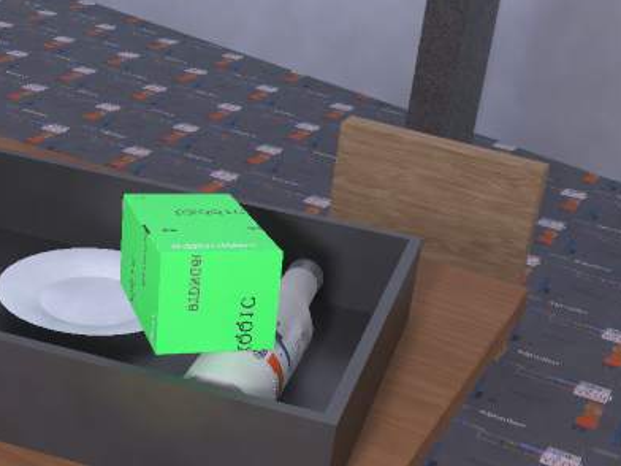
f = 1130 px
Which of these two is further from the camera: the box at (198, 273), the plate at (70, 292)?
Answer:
plate
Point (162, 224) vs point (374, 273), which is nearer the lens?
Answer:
point (162, 224)
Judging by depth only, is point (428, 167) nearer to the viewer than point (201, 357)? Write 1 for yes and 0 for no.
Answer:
0
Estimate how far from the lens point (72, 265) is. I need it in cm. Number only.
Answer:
92.4
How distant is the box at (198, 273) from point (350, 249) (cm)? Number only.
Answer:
24.3
